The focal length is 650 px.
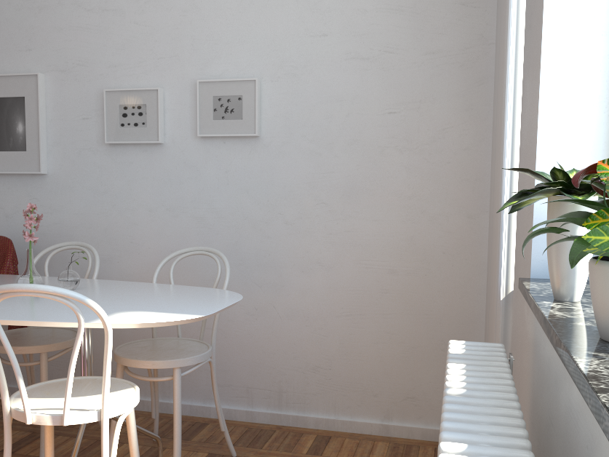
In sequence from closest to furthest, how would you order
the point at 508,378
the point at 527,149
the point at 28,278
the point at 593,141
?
the point at 508,378 < the point at 593,141 < the point at 527,149 < the point at 28,278

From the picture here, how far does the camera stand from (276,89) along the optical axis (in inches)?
124

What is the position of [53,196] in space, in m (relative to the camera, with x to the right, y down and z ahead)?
(-1.35, -0.17, 3.47)

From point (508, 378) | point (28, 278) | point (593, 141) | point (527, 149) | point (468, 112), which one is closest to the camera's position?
point (508, 378)

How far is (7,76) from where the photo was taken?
3.44 meters

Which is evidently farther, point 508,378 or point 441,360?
point 441,360

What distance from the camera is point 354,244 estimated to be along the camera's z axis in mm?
3095

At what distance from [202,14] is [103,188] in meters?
1.02

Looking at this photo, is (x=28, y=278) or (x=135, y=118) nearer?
(x=28, y=278)

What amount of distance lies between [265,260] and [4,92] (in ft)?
5.49

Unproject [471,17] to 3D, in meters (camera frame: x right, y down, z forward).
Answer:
(0.74, -0.94, 2.92)

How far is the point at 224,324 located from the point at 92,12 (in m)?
1.74

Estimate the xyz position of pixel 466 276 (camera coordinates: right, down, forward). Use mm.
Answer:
(745, 224, 2980)

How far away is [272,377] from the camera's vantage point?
3230 millimetres

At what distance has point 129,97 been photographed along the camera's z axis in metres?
3.28

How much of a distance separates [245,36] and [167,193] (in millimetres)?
867

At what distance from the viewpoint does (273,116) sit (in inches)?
124

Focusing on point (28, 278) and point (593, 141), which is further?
point (28, 278)

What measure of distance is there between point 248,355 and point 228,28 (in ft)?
5.33

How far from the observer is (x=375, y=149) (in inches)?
120

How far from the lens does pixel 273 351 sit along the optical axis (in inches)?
127

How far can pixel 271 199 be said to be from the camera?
318 centimetres

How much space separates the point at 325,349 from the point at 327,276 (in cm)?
37
